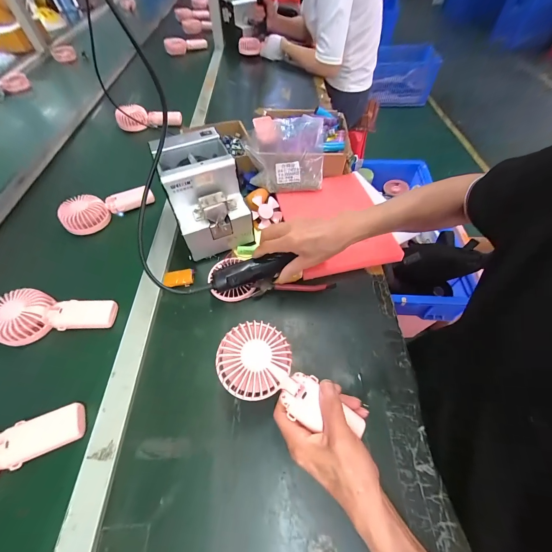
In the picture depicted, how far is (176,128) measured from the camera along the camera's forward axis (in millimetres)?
805

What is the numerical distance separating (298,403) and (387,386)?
157 millimetres

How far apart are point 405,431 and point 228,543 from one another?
9.67 inches

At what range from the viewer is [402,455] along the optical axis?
32.7 cm

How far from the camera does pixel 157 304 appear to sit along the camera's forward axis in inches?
16.93

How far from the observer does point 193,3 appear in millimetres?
1439

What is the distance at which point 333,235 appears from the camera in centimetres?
37.1

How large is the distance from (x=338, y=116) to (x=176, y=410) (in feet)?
2.372

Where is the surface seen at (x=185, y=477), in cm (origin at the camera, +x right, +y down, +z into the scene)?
(-11.1, 24.5, 32.0)

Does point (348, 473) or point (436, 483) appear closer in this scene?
point (348, 473)

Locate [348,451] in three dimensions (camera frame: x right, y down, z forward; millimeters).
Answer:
(69, 166, 249)

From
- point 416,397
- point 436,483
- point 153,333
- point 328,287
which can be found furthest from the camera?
point 328,287

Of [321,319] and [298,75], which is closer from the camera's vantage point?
[321,319]

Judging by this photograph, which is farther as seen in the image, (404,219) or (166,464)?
(404,219)

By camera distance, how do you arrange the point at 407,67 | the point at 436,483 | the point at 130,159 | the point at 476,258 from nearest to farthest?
the point at 436,483 < the point at 476,258 < the point at 130,159 < the point at 407,67

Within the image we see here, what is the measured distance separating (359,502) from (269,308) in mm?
270

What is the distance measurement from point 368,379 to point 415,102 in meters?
2.186

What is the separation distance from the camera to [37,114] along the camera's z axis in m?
1.006

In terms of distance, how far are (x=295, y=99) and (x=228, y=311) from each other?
78.5 centimetres

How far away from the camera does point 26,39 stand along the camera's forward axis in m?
1.011

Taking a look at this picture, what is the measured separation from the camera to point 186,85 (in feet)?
3.899

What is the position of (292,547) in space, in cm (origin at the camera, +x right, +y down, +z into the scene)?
(1.8, 29.3, 28.4)

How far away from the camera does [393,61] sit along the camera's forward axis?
1688 mm
